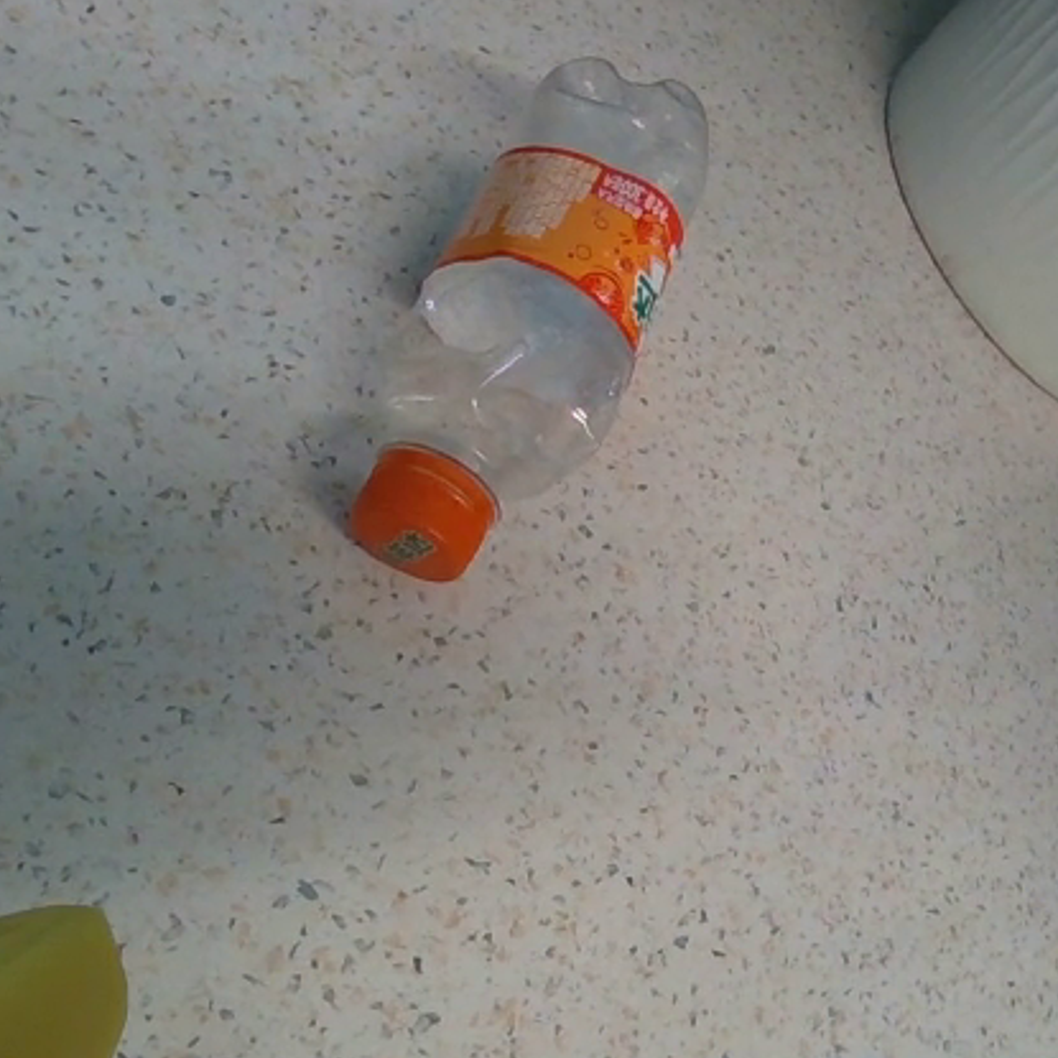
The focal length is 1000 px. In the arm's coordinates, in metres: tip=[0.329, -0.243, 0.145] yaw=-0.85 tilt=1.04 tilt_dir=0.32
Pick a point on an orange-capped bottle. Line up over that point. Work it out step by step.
Orange-capped bottle: at (534, 322)
Going straight down, the gripper lands at: (240, 1015)
Offset right in the image ≈ 0.030 m
Offset up in the image ≈ 0.149 m
Image right, in the arm's axes = (cos(yaw), sin(yaw)) = (cos(-0.85), sin(-0.85)) = (0.660, -0.751)
Image up, in the arm's axes = (-sin(yaw), cos(yaw)) = (0.751, 0.660)
Move = offset right × image right + offset up × image up = 0.030 × (0.660, -0.751) + 0.149 × (0.751, 0.660) = (0.132, 0.076) m
Target = tip + move = (0.329, -0.243) + (0.132, 0.076) = (0.461, -0.167) m
Length of the move = √(0.132² + 0.076²) = 0.152 m
Lined up before the move (within 0.02 m)? 0.152 ≥ 0.02, so no
